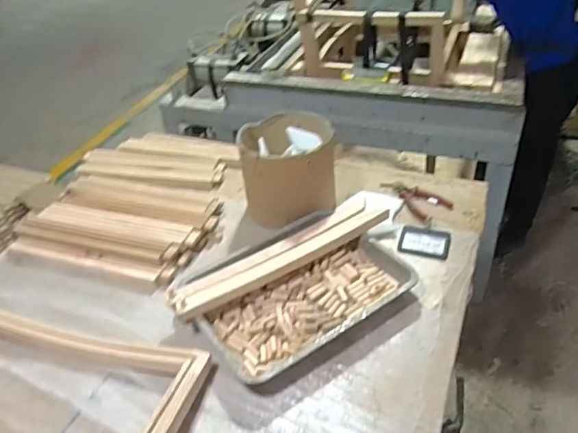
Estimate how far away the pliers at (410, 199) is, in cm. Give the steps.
Edge pixels: (382, 183), (451, 210)
Real span parallel to the image plane ≈ 17.4 cm
Span in the image = √((451 − 382)² + (210 − 183)²) = 74 px
Focal length ≈ 490 px
Depth = focal length × real span ÷ span in the image = 490 × 17.4 ÷ 74 = 115.2 cm
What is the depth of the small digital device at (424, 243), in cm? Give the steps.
Edge pixels: (399, 237), (449, 247)
Real span parallel to the image plane ≈ 11.0 cm
Span in the image = √((449 − 399)² + (247 − 237)²) = 51 px
Depth = focal length × real span ÷ span in the image = 490 × 11.0 ÷ 51 = 105.7 cm
